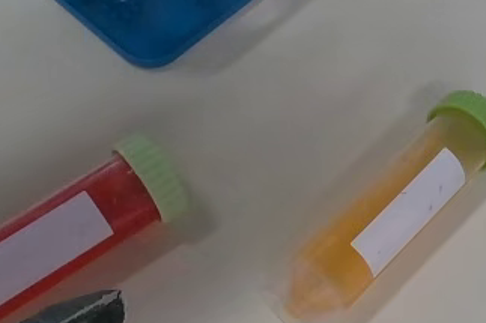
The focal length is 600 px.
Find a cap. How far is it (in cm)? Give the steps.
Location: (145, 156)
Endpoints: (129, 137), (182, 214)
Apparent size = sqrt((182 - 129)**2 + (214 - 137)**2) = 93 px
Actual size ~ 3.7 cm
Distance = focal length * actual size / apparent size = 600 * 3.7 / 93 = 23.9 cm
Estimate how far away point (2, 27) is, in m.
0.260
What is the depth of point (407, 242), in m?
0.238
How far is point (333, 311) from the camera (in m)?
0.229
